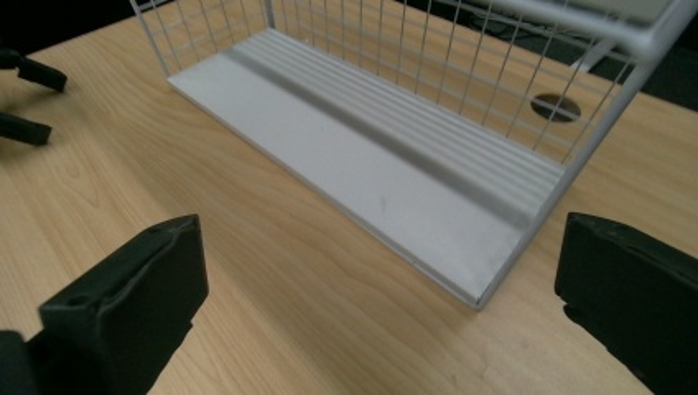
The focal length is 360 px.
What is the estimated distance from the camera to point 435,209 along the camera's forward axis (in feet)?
0.920

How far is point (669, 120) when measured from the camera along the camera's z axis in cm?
35.9

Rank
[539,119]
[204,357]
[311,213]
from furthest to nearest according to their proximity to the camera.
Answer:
[539,119] > [311,213] > [204,357]

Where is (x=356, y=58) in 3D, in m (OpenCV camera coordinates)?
(0.010, -0.165, 0.426)

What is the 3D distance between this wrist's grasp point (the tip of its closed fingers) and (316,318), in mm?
154

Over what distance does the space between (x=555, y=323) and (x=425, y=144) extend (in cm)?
17.3

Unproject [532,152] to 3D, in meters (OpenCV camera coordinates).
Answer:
(0.164, -0.040, 0.318)

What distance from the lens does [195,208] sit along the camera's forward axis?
0.999ft

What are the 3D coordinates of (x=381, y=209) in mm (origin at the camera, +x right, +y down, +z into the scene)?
(26, 10, 282)

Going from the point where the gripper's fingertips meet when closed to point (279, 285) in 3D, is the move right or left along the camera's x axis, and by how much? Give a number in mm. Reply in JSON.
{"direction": "left", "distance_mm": 59}

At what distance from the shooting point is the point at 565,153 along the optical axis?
1.063 feet

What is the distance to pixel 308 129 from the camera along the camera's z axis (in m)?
0.342

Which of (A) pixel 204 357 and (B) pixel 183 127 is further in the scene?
(B) pixel 183 127

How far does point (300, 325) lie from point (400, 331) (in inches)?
2.64

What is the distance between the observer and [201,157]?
13.47 inches

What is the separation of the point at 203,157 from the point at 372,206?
0.572 ft

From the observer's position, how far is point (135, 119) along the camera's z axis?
0.381 m

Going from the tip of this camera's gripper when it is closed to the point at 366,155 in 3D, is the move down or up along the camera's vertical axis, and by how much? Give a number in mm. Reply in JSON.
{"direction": "up", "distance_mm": 44}

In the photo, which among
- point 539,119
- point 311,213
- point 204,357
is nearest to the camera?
point 204,357

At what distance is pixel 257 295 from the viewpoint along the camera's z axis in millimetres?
254

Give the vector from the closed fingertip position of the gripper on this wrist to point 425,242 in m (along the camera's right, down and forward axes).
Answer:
(0.048, 0.027, 0.150)

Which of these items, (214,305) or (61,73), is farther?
(61,73)

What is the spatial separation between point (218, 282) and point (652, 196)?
36.3cm

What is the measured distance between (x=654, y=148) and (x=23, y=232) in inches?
22.26

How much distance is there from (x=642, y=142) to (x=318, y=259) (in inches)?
12.98

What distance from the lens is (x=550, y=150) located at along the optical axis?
327 millimetres

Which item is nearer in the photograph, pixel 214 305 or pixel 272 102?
pixel 214 305
